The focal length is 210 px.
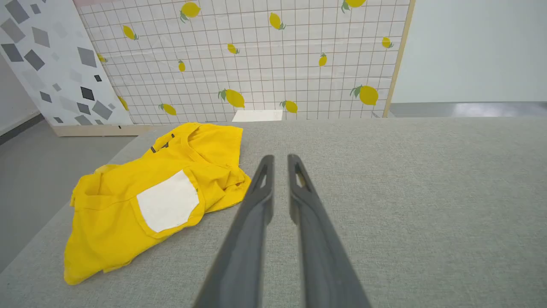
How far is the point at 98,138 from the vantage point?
3.839 ft

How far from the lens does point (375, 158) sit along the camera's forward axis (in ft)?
1.026

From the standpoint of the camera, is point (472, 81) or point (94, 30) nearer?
point (94, 30)

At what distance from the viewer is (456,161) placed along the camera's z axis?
0.964ft

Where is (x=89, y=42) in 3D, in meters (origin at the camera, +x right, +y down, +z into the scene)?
(-0.771, -0.433, 0.838)

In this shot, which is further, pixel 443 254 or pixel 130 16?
pixel 130 16

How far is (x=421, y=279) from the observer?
17.9cm

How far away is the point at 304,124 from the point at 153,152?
276 mm

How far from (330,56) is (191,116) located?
2.291 feet

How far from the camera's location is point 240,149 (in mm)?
358

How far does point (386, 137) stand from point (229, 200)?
0.284 m

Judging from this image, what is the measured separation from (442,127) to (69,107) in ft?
5.095

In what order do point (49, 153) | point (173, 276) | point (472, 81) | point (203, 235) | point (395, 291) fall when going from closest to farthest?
1. point (395, 291)
2. point (173, 276)
3. point (203, 235)
4. point (472, 81)
5. point (49, 153)

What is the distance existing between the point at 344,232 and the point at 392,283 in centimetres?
5.9

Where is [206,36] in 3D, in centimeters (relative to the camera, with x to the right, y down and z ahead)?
(-25.7, -42.5, 80.3)

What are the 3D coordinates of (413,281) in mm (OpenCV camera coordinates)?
(126, 122, 179)

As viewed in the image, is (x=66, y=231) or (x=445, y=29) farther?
(x=445, y=29)

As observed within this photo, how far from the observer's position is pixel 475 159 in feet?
0.965

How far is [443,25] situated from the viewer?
868mm

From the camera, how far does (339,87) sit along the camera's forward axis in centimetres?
88.1

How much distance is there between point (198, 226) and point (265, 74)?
2.454 ft

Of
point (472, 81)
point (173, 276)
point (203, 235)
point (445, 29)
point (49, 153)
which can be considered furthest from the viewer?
point (49, 153)

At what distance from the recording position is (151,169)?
255 mm
